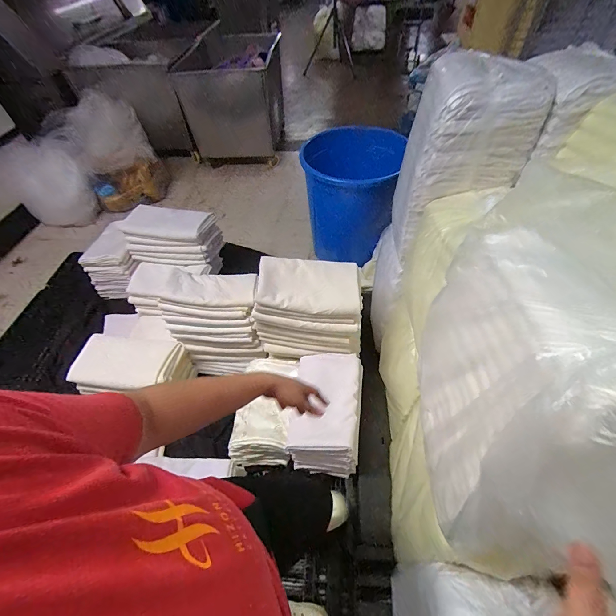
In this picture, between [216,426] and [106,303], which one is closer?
[216,426]

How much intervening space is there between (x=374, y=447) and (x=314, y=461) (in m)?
0.290

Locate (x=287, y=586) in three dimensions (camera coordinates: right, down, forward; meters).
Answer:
(-0.071, 0.982, 1.118)

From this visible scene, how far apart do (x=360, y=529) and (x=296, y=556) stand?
0.258 m

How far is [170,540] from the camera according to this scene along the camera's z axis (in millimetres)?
198

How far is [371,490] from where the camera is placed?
4.104 feet

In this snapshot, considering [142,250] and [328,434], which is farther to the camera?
[142,250]

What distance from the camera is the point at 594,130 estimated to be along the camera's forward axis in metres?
0.777

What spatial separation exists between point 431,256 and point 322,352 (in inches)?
25.38

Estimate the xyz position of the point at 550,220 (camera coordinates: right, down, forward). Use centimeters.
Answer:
(41.8, -15.1, 54.5)

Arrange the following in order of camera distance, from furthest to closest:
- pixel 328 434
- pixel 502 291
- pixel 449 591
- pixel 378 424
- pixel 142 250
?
pixel 142 250 → pixel 378 424 → pixel 328 434 → pixel 449 591 → pixel 502 291

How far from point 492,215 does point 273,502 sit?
4.103 feet

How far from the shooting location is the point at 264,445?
120.1 centimetres

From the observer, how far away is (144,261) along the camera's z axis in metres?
1.817

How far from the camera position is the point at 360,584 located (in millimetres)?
1079

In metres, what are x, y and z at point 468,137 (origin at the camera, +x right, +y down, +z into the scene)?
(0.439, -0.467, 0.867)

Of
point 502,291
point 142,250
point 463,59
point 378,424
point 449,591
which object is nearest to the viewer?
point 502,291

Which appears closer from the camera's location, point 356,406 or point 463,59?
point 463,59

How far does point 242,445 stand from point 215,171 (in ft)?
7.158

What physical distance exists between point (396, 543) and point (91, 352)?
4.917 feet

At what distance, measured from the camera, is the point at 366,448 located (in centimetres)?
135.6

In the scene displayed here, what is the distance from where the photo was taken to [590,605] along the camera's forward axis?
252 mm

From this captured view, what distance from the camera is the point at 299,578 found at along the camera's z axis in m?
1.137
